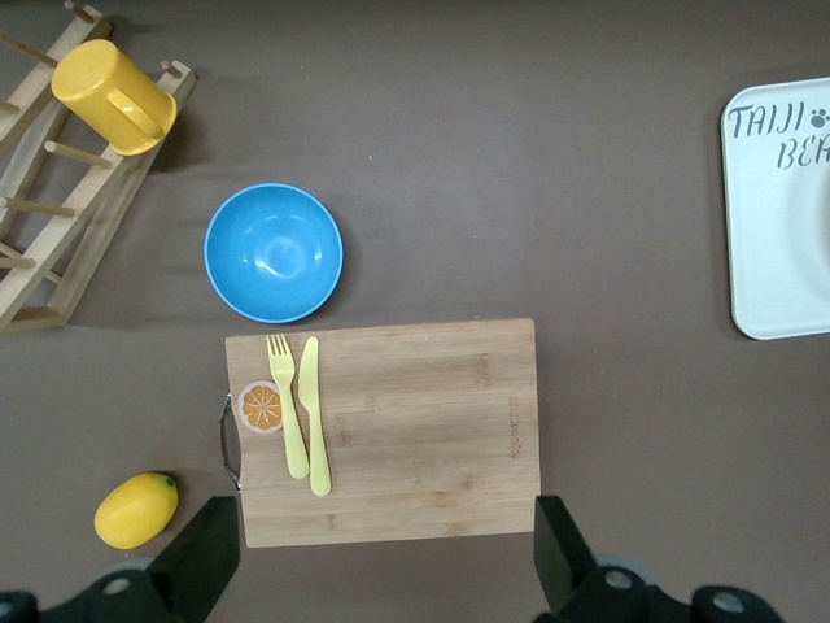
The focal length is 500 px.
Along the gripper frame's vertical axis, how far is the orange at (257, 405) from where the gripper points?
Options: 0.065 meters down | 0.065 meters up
0.065 meters down
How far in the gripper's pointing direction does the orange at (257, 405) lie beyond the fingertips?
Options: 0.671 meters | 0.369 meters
0.369 meters
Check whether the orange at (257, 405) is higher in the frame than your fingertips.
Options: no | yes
yes
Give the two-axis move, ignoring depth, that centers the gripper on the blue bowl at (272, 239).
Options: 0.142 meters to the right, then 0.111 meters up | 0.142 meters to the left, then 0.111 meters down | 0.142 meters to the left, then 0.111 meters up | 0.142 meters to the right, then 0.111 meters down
0.142 meters to the left, then 0.111 meters up
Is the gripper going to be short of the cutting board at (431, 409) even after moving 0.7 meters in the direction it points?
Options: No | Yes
No
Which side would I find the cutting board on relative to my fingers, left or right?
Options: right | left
right
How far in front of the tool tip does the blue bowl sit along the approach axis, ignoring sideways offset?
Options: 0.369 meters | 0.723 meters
0.369 meters
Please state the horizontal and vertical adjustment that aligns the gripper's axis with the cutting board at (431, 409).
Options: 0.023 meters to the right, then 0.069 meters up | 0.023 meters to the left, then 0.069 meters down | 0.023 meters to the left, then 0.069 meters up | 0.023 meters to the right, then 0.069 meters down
0.023 meters to the right, then 0.069 meters down
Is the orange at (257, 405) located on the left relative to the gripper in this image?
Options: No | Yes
Yes
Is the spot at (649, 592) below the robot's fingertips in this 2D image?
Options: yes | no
yes
